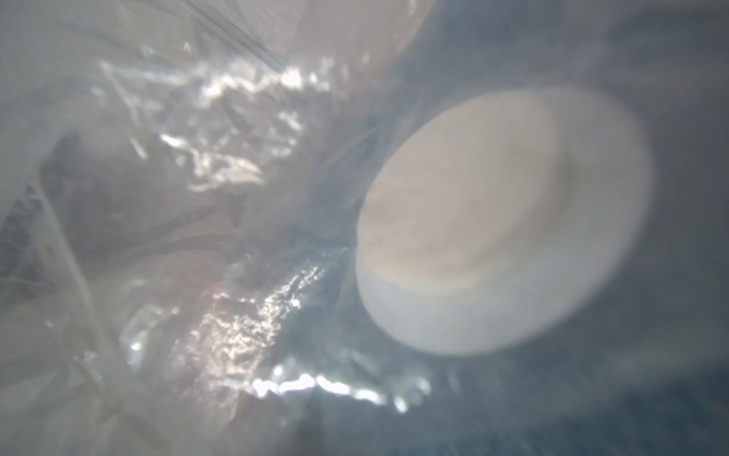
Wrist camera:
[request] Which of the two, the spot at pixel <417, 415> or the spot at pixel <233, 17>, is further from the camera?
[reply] spot at pixel <233, 17>
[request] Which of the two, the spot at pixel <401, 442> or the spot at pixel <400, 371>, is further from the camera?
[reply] spot at pixel <400, 371>
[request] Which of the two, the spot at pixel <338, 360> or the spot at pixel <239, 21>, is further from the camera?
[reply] spot at pixel <239, 21>
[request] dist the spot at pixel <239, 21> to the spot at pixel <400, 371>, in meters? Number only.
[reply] 0.715
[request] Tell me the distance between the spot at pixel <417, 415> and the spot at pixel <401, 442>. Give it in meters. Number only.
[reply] 0.060
